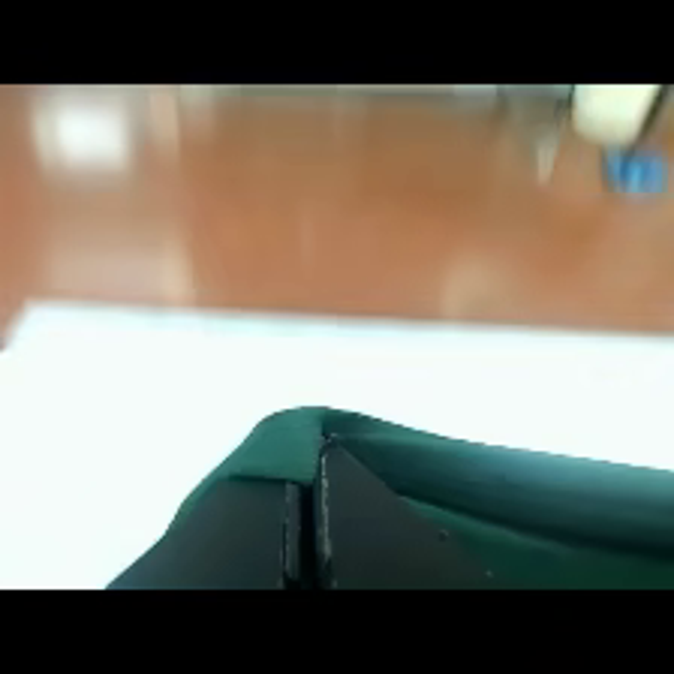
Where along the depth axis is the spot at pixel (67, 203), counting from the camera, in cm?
93.3cm.
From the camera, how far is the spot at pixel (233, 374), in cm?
77.8cm.
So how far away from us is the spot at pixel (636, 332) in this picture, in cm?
87.0cm.
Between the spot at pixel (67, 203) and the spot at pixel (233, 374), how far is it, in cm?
35.2cm.
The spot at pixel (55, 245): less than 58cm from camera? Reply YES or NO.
NO.
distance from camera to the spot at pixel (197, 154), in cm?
103.1cm.
